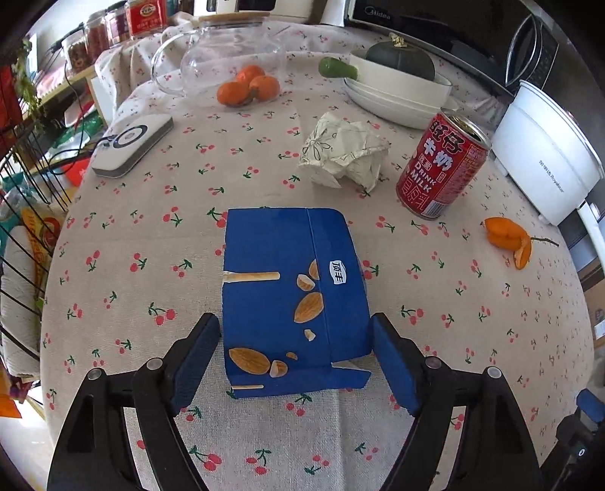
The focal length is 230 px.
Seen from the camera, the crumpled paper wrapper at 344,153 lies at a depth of 14 cm.
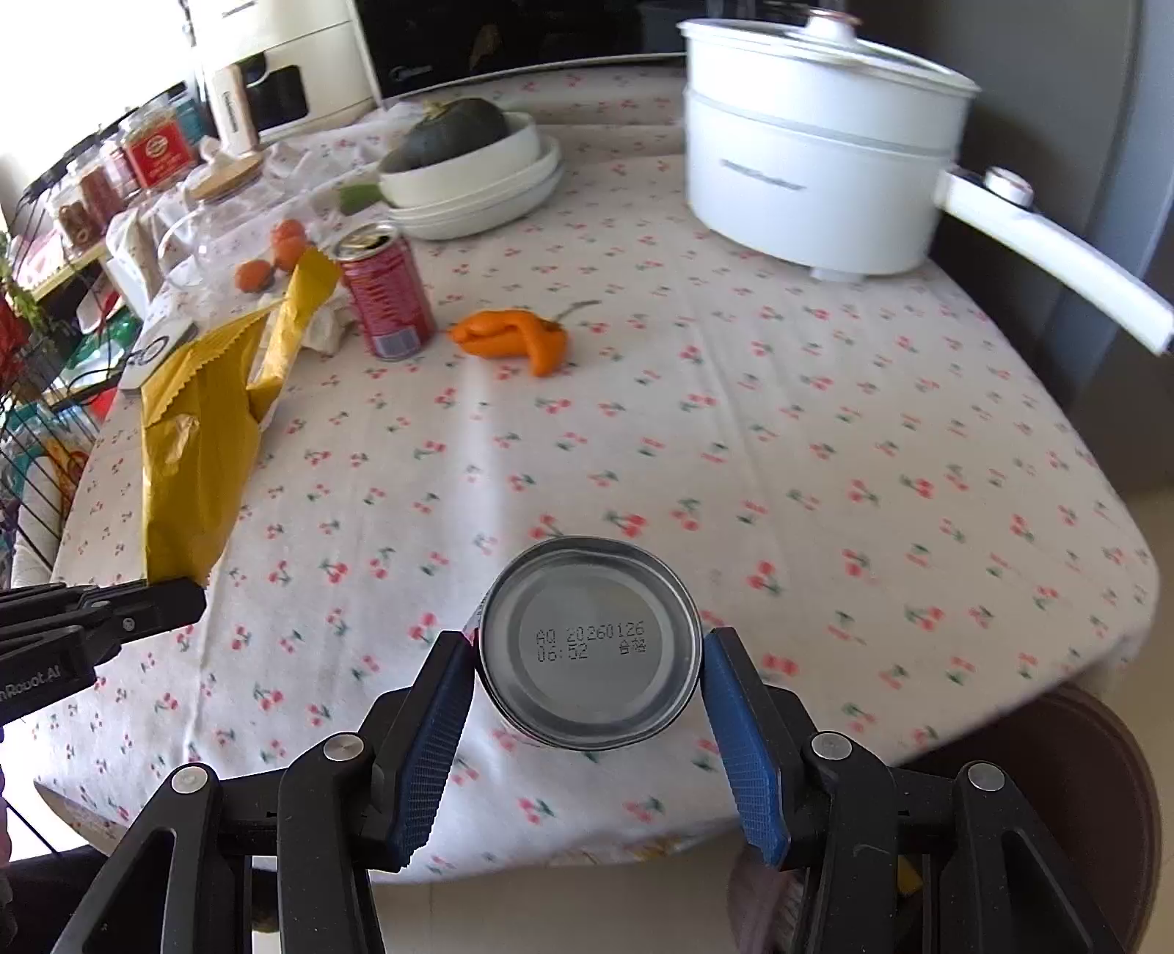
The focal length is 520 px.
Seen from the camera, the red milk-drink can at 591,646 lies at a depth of 11 cm.
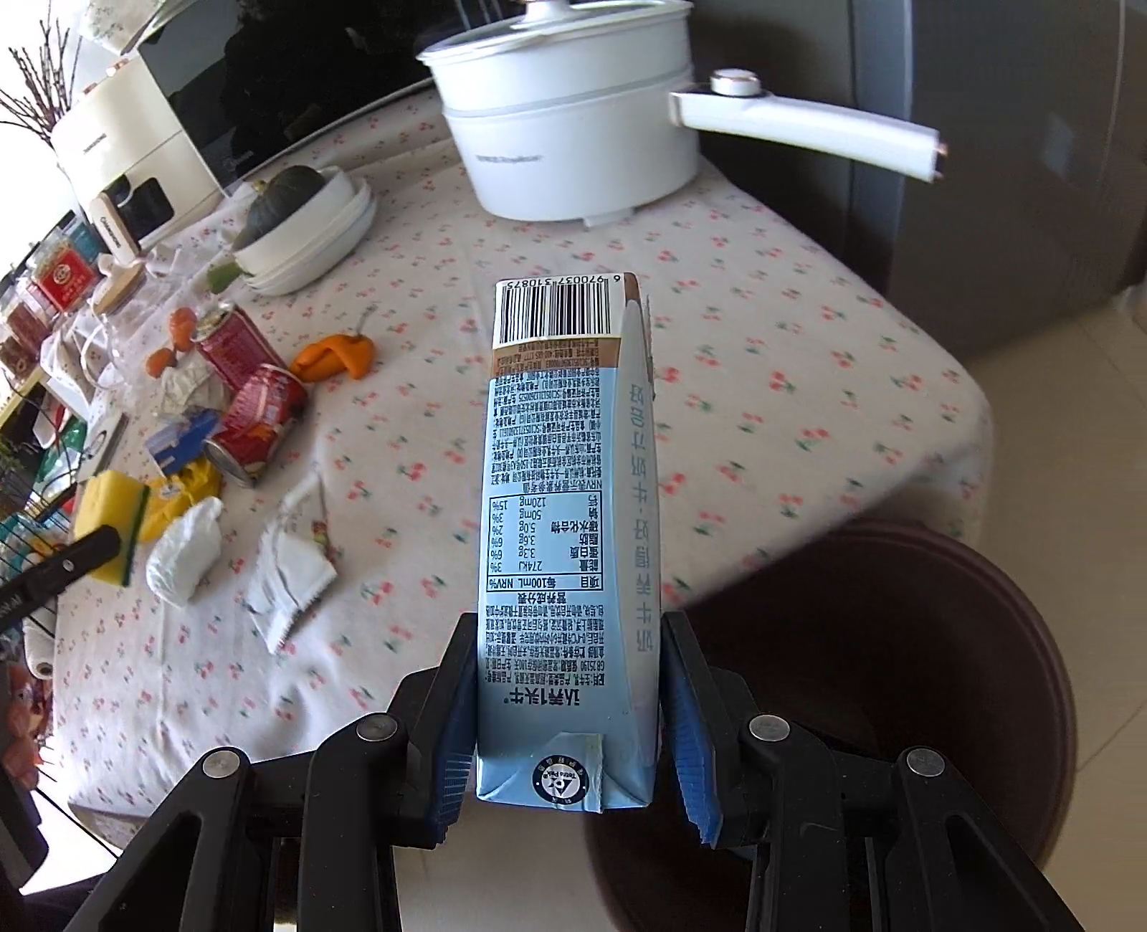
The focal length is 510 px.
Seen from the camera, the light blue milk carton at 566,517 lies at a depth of 10 cm.
